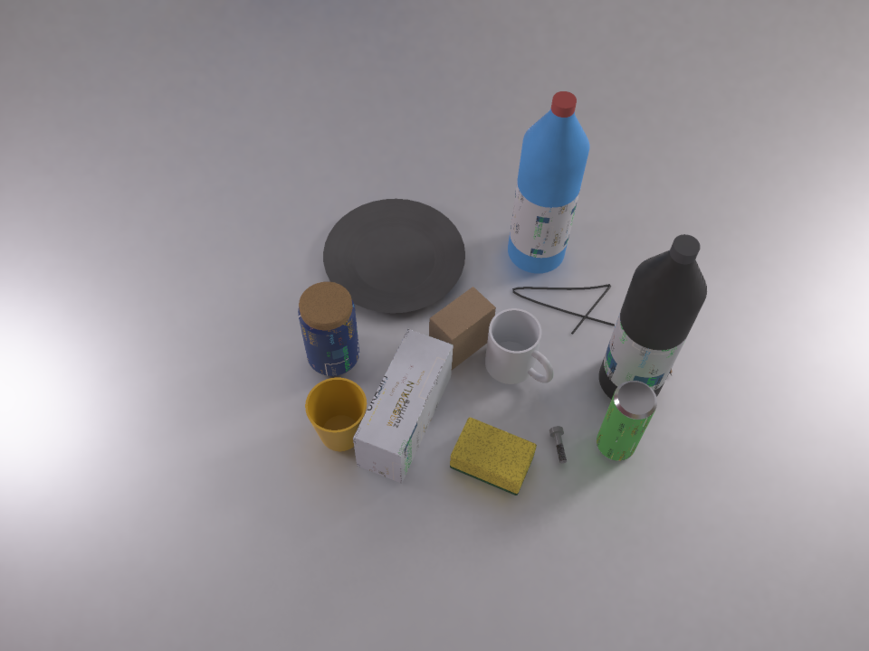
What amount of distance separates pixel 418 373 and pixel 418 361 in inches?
0.74

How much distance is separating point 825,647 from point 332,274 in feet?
2.662

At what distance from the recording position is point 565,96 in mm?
1115

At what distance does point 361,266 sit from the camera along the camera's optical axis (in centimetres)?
134.9

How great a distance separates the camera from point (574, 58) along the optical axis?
5.265 feet

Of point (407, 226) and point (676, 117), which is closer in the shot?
point (407, 226)

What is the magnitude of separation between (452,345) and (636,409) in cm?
25.3

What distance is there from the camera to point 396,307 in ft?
4.256

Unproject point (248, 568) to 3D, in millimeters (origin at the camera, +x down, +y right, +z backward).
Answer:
(300, -230, -1108)

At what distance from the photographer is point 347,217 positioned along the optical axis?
1383mm

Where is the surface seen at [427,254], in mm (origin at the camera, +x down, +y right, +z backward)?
(-108, -10, -1363)

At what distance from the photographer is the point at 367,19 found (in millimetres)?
1651

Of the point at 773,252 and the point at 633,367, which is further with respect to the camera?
the point at 773,252

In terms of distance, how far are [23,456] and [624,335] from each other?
2.615 feet

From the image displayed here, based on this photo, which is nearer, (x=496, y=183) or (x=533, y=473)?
(x=533, y=473)

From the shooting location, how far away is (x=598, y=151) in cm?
148.7

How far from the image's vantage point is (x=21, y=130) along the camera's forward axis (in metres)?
1.489
